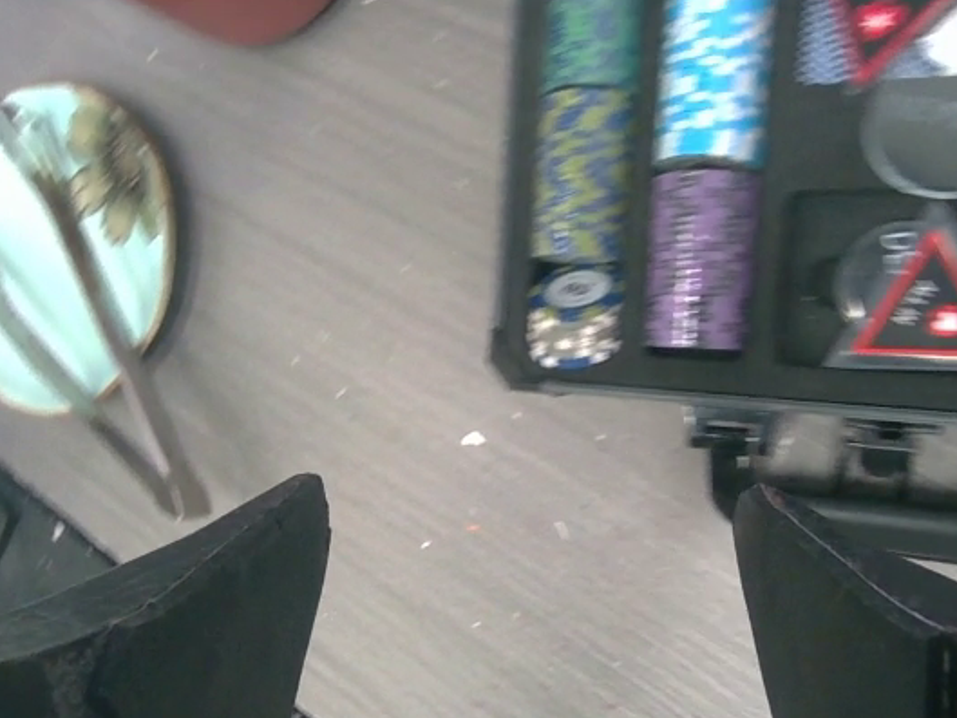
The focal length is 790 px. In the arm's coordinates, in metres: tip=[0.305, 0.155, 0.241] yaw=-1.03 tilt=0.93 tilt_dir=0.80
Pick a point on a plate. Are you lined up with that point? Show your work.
Plate: at (120, 179)
Spot straight below the gripper: (696, 450)
Error right in the picture ~ -0.335 m
Error up in the picture ~ 0.158 m
Picture right, in the arm's axes = (cos(yaw), sin(yaw)) = (cos(-1.03), sin(-1.03)) = (0.515, -0.857)
Picture up, in the arm's axes = (-sin(yaw), cos(yaw)) = (0.857, 0.515)
Move = error right * picture right + error up * picture up = -0.335 * (0.515, -0.857) + 0.158 * (0.857, 0.515) = (-0.037, 0.368) m
Target = tip + move = (0.305, 0.155) + (-0.037, 0.368) = (0.268, 0.523) m
Distance to move = sqrt((-0.037)**2 + 0.368**2) = 0.370 m
Lined up (within 0.02 m)? 0.370 >= 0.02, so no
